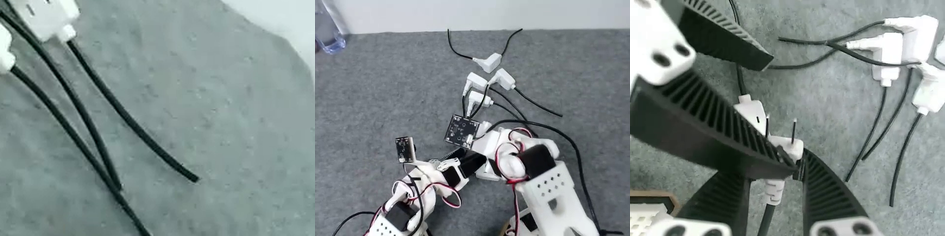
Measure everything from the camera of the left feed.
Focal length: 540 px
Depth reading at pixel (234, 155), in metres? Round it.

0.46

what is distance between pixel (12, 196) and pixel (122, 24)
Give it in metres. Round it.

0.22

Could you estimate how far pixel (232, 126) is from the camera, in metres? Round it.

0.49

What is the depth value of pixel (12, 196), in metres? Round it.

0.24

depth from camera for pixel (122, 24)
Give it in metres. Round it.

0.43

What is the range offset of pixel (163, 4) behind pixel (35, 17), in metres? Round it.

0.19

